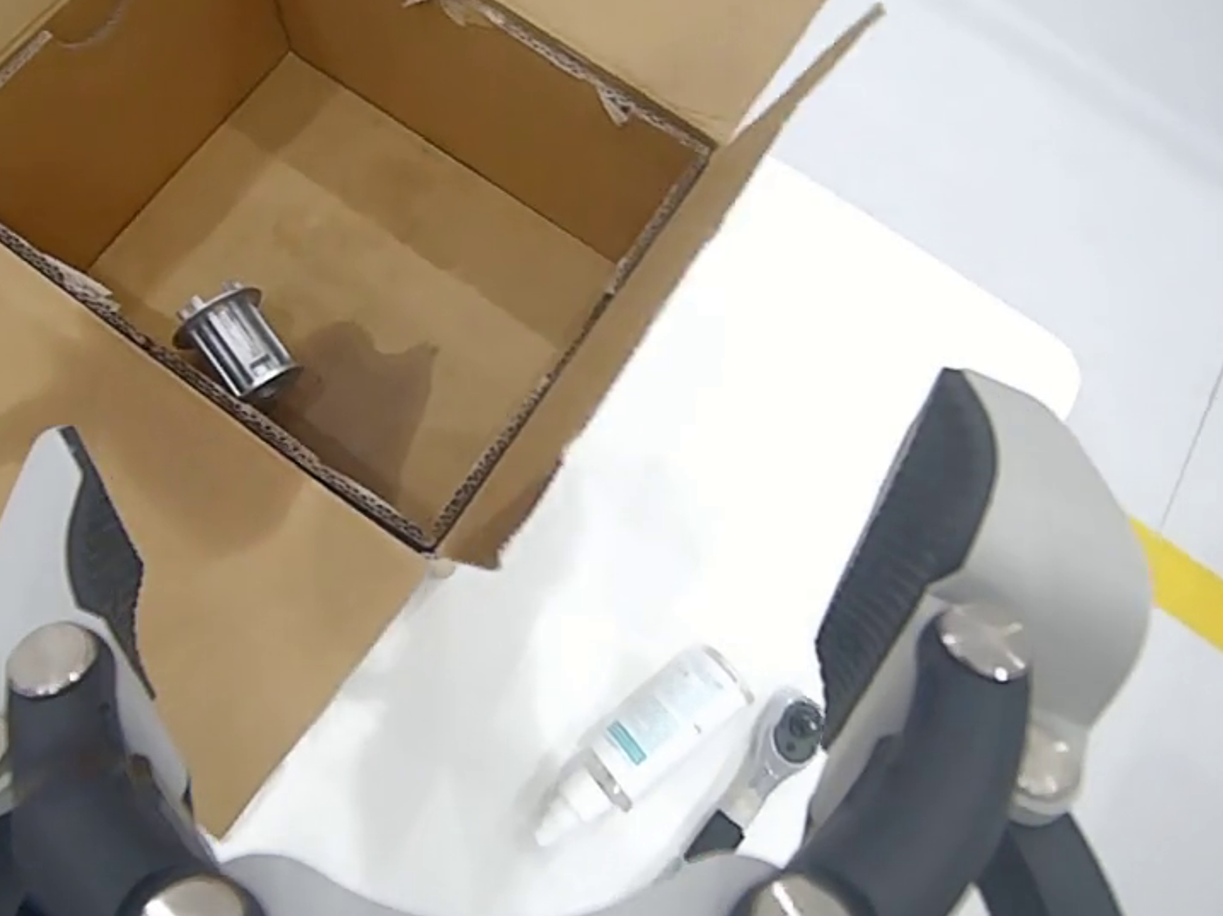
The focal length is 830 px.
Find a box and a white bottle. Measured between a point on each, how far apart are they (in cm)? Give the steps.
Box: at (435, 58), depth ≈ 47.0 cm
White bottle: at (693, 696), depth ≈ 44.1 cm
Offset in the image plane ≈ 37.9 cm
Depth offset = 47.0 − 44.1 = 2.9 cm
Straight-line distance = √(offset in the image plane² + depth offset²) = √(37.9² + 2.9²) = 38.0 cm
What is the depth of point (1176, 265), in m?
1.356
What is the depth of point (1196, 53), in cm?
150.1
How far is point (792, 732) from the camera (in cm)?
46.2
